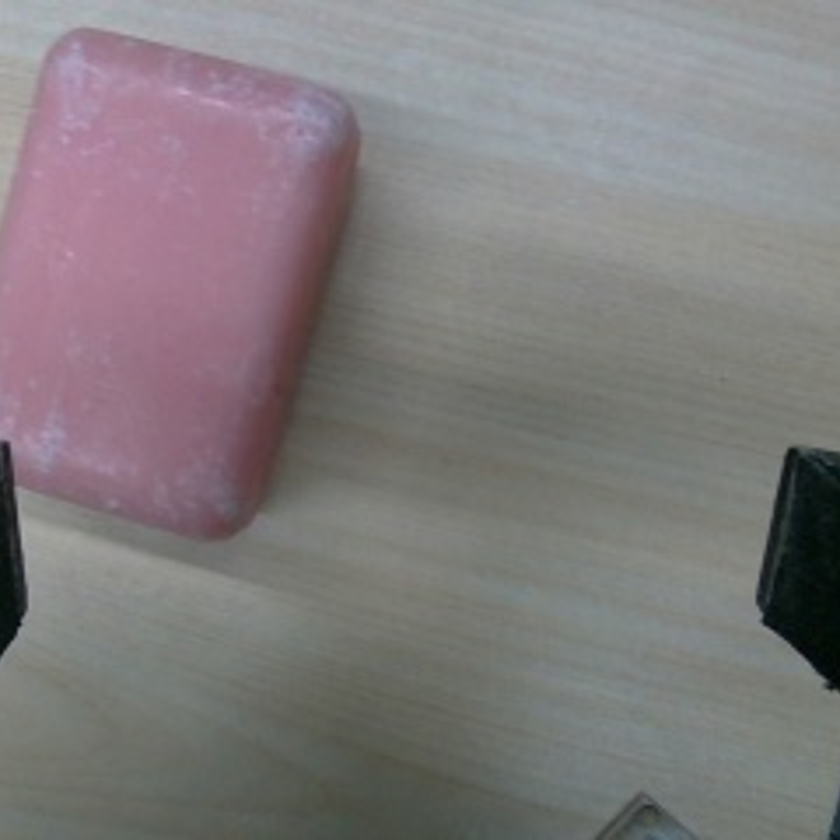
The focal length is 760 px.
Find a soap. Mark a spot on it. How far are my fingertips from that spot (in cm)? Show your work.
Where the fingertips would meet: at (380, 463), depth ≈ 11.2 cm
Soap: at (176, 218), depth ≈ 12.0 cm
Forward = object depth - fingertip depth = 12.0 - 11.2 = 0.8 cm
Right of the fingertips ≈ -3.1 cm
Down from the fingertips ≈ -3.8 cm
Total distance = sqrt(forward^2 + right^2 + down^2) = sqrt(0.8^2 + (-3.1)^2 + (-3.8)^2) = 5.0 cm
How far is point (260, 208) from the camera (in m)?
0.118
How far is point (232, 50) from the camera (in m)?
0.147
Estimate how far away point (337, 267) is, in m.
0.147
